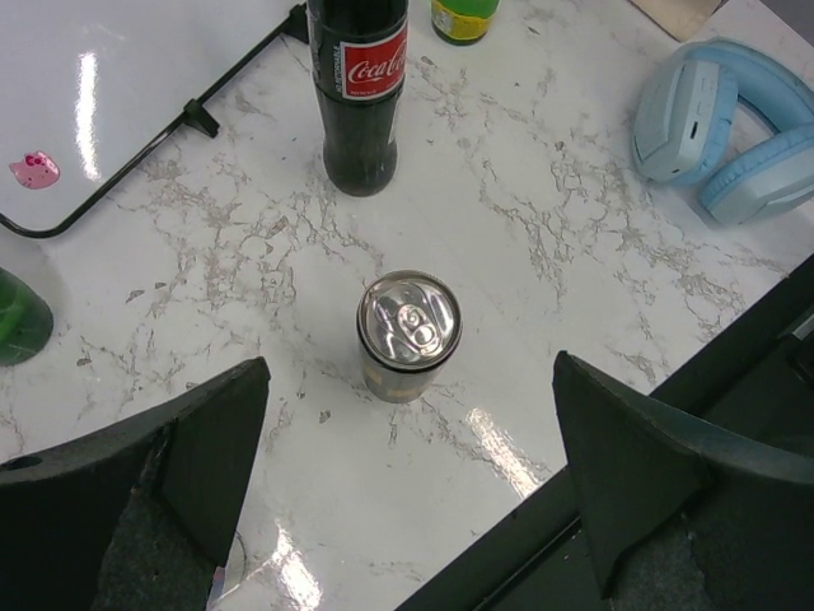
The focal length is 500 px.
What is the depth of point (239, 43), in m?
0.451
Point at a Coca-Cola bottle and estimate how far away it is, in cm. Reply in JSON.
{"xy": [358, 35], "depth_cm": 28.8}
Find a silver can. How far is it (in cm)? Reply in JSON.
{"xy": [408, 315], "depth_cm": 26.1}
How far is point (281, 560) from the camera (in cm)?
34.7
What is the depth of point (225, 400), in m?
0.117
